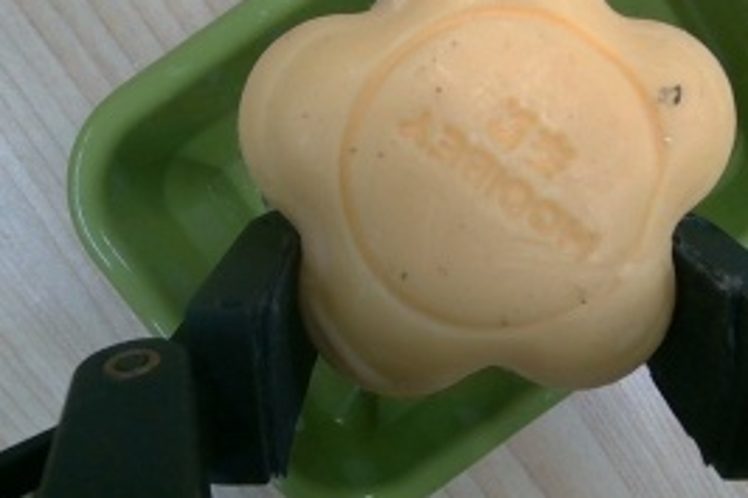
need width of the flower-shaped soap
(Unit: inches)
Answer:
Around 2.4 inches across.
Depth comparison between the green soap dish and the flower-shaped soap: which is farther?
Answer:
That's the green soap dish.
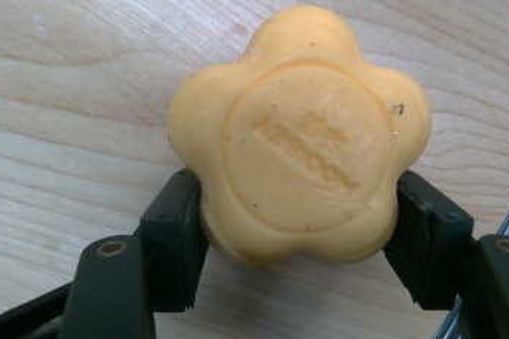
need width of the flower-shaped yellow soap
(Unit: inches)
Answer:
Around 2.3 inches across.
